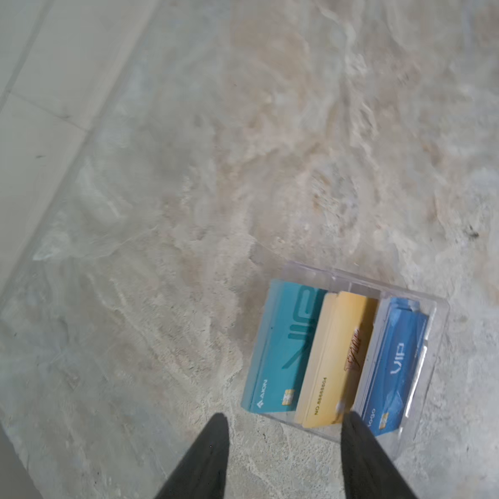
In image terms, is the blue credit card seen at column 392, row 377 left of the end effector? No.
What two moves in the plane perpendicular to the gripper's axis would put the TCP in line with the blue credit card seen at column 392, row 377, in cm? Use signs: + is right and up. [7.8, -6.8]
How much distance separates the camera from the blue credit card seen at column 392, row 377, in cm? 19.9
